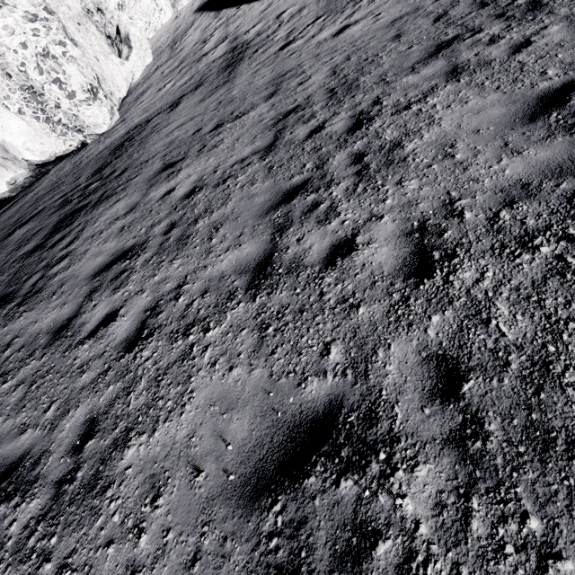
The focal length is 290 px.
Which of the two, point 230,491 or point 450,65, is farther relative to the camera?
point 450,65

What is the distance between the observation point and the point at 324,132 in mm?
6371

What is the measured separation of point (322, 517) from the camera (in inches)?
85.4

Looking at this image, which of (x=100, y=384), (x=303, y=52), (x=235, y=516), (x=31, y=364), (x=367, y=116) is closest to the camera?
(x=235, y=516)

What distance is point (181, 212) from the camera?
659 cm

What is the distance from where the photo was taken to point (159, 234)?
6.31m

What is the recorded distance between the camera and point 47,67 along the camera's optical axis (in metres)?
15.5

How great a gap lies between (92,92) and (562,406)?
24.2m

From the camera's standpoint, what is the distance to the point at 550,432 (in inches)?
78.3

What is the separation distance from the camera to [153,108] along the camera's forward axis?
54.6ft

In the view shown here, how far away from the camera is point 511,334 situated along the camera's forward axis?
246cm

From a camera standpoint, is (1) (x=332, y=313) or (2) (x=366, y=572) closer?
(2) (x=366, y=572)

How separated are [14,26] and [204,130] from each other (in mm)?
13733

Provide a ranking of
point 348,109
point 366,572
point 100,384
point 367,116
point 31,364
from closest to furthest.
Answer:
point 366,572 → point 100,384 → point 31,364 → point 367,116 → point 348,109

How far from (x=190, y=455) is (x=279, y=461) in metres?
0.98

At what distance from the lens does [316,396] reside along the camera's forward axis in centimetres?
276

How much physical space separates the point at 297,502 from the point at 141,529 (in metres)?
1.52

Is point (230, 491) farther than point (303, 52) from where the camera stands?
No

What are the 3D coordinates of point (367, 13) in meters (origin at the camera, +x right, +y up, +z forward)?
(3.23, 11.02, 11.55)

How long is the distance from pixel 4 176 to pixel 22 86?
590 cm

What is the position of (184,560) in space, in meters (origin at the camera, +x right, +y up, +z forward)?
(-0.83, -2.21, 2.33)

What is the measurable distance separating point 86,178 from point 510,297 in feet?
52.0

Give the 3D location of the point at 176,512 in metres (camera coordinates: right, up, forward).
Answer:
(-1.00, -2.02, 2.58)
